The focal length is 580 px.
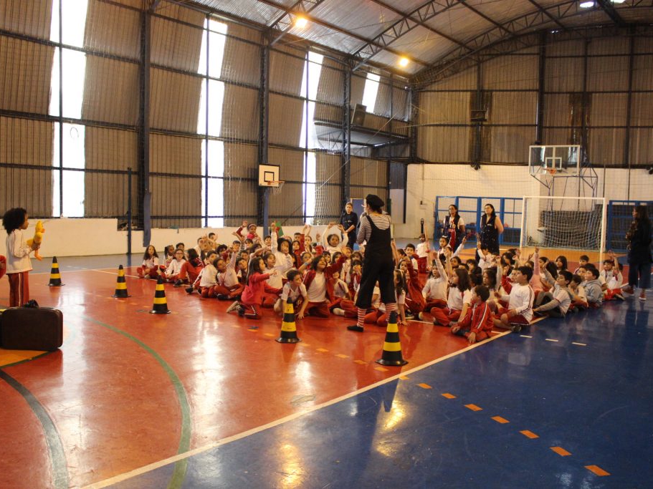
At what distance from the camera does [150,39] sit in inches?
797

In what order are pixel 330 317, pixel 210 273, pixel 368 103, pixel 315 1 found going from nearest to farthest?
pixel 330 317
pixel 210 273
pixel 315 1
pixel 368 103

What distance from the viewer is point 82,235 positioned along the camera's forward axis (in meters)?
18.8

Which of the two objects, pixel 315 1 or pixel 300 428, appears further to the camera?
pixel 315 1

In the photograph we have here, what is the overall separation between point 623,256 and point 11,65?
73.3ft

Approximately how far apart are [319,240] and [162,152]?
7070 millimetres

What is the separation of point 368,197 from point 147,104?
49.2 feet

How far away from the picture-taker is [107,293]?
1109 centimetres

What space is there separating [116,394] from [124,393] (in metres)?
0.07

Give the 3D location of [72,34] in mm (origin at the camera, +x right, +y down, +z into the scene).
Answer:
(-8170, -6764, 18323)

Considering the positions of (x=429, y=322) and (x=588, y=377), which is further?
(x=429, y=322)

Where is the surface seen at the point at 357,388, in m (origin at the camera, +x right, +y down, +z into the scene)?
(0.30, 1.43, 5.71)

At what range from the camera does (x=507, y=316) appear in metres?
8.71

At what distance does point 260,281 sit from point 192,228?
13.7 meters

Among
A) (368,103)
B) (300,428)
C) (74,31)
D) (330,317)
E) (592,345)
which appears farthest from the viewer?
(368,103)

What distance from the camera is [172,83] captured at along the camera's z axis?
21258mm

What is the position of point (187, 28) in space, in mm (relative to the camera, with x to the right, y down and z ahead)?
(-5188, -8044, 21362)

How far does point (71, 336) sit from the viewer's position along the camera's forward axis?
758 centimetres

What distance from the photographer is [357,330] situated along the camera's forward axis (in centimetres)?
831

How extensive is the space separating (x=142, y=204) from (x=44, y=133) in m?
3.99

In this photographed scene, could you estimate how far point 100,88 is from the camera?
19.3 m

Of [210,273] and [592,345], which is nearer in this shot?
[592,345]

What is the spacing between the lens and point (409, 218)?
108 feet
